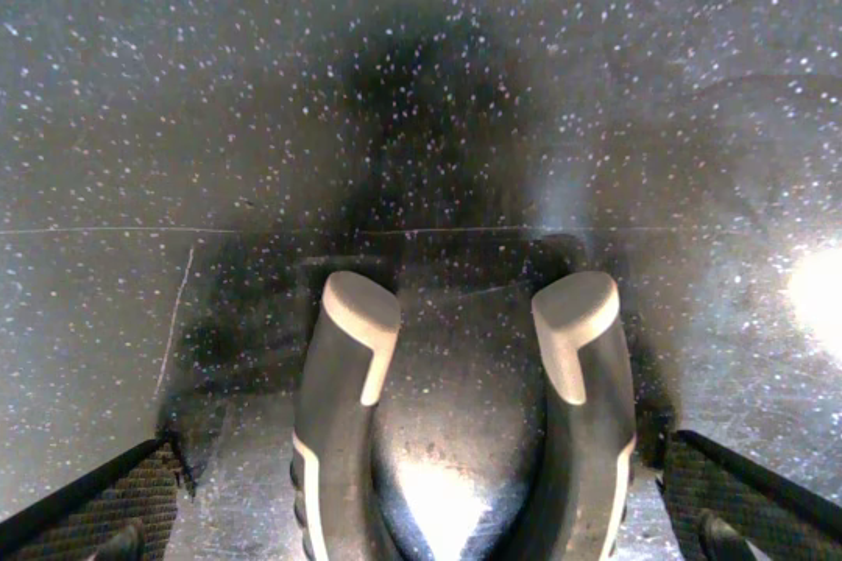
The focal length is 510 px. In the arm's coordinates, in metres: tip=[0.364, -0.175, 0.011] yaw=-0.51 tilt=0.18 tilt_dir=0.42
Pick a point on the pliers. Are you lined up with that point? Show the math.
Pliers: pixel (565, 529)
Spot straight below the gripper: (408, 468)
Error right in the picture: about 0.026 m
Error up in the picture: about -0.003 m
Picture right, in the arm's axes = (cos(yaw), sin(yaw)) = (cos(-0.51), sin(-0.51)) = (0.873, -0.488)
Picture up, in the arm's axes = (-sin(yaw), cos(yaw)) = (0.488, 0.873)
Move = error right * picture right + error up * picture up = 0.026 * (0.873, -0.488) + (-0.003) * (0.488, 0.873) = (0.021, -0.015) m
Goal = tip + move = (0.364, -0.175) + (0.021, -0.015) = (0.385, -0.190) m
Distance to move = sqrt(0.021^2 + (-0.015)^2) = 0.026 m
Lined up (within 0.02 m)? 0.026 >= 0.02, so no
